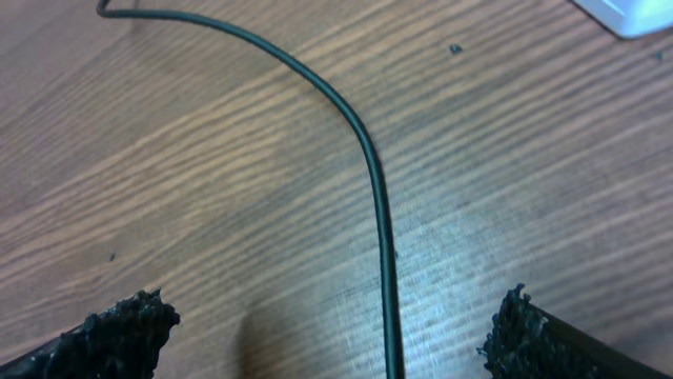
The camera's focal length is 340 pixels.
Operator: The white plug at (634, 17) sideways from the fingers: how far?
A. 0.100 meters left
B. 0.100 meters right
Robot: B
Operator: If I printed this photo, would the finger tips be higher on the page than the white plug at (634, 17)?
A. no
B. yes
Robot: A
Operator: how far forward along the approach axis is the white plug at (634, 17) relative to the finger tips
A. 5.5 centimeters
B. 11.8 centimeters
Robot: A
